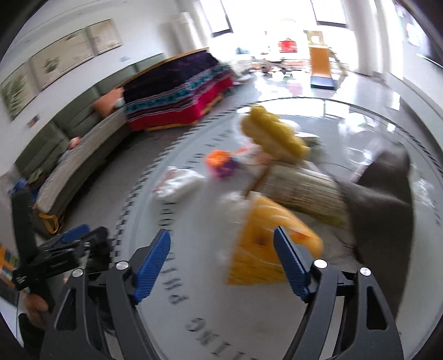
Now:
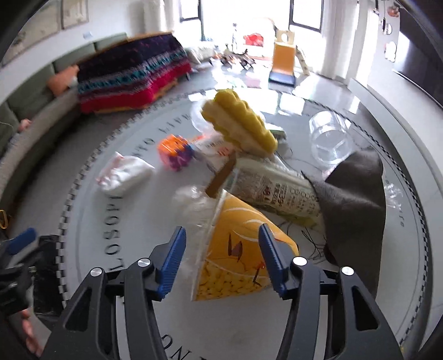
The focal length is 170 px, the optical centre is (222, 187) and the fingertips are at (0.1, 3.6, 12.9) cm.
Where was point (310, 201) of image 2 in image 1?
[337, 201]
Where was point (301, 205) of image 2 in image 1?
[329, 205]
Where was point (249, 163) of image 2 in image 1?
[280, 169]
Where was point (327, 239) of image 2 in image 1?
[354, 237]
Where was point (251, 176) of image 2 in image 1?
[281, 180]
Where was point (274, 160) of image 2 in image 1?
[303, 165]
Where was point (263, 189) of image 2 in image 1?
[291, 191]
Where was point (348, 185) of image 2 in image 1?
[375, 184]
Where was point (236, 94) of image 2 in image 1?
[263, 108]
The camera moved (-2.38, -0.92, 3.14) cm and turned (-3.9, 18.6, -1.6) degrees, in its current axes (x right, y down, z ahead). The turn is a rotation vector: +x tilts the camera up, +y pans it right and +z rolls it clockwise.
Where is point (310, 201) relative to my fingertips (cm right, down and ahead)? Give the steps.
Same point in image 1: (337, 201)
Lens distortion: too large to triangulate
Estimated depth ≈ 16.2 cm
Right of the camera ≈ 9.3 cm
Down from the camera ≈ 1.5 cm
From the fingertips = (right, down, depth) - fingertips = (9.3, 1.5, 16.2) - (0.1, 3.6, 12.9) = (9.2, -2.1, 3.3) cm
Between the fingers? no
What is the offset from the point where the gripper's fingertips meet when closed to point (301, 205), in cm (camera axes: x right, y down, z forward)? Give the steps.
Same point in image 1: (329, 205)
Lens distortion: too large to triangulate
Estimated depth ≈ 16.4 cm
Right of the camera ≈ 8.3 cm
Down from the camera ≈ 1.9 cm
From the fingertips = (right, down, depth) - fingertips = (8.3, 1.9, 16.4) - (0.1, 3.6, 12.9) = (8.2, -1.7, 3.5) cm
Between the fingers? no
